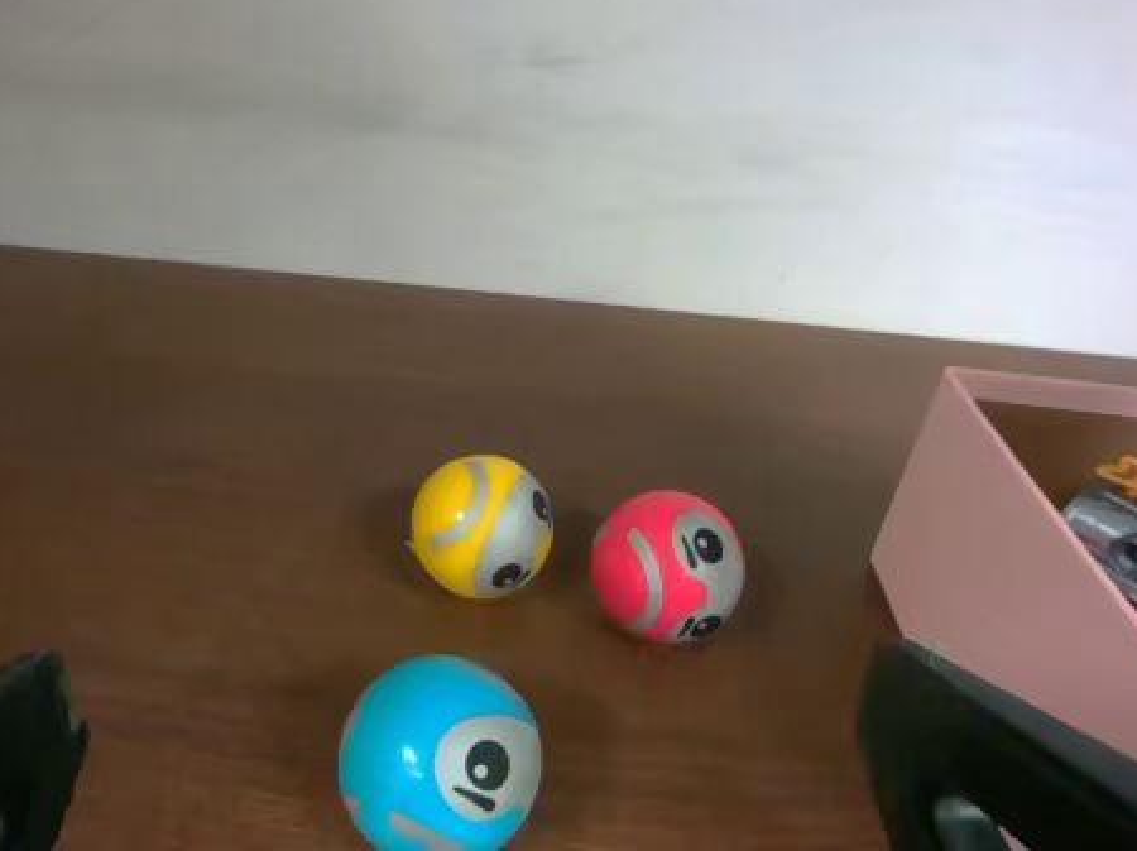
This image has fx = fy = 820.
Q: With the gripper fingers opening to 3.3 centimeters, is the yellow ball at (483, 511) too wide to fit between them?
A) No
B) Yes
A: B
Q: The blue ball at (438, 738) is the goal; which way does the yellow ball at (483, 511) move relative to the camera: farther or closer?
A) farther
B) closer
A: B
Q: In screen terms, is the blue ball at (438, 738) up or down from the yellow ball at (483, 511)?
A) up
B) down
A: B
